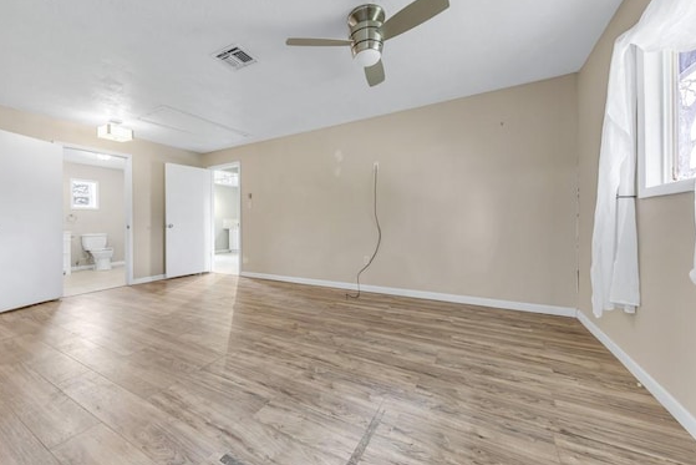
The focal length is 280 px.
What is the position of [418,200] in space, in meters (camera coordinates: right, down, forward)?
(0.86, -0.42, 3.48)

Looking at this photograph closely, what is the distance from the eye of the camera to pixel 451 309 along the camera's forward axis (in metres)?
3.10

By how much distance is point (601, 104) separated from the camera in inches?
87.8

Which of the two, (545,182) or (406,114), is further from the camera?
(406,114)

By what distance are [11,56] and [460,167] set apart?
4252 mm

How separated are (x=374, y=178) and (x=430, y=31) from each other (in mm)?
1884

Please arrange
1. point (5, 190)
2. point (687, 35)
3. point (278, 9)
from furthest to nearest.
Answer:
point (5, 190)
point (278, 9)
point (687, 35)

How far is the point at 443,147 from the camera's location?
10.9 ft

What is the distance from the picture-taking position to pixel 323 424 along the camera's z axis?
4.50 ft

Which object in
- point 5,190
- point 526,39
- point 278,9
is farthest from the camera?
point 5,190

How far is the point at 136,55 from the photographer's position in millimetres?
2099

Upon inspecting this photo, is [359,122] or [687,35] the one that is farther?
[359,122]

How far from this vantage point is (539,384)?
175 cm

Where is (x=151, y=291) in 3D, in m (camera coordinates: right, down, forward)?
(-2.76, 0.80, 3.77)

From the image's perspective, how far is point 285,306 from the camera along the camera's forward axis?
3.20 meters

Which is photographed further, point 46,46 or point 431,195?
point 431,195

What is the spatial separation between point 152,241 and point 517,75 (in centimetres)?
548

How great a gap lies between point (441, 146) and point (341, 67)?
5.02ft

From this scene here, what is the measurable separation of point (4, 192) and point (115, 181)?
12.2 ft

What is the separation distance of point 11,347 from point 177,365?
143cm

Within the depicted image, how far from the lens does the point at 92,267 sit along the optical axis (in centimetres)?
559

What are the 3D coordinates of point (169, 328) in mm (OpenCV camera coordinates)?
(-1603, 849, 2446)

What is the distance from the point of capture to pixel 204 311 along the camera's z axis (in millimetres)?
2965
